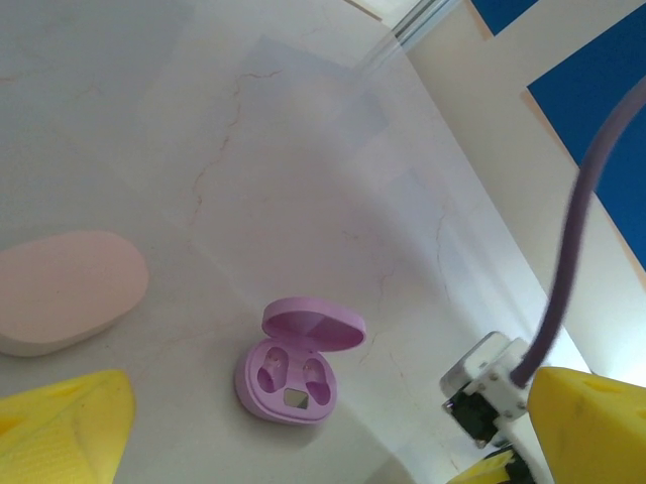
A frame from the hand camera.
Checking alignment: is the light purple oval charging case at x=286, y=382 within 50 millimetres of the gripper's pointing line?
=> no
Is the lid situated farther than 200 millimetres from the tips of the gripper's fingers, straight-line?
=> no
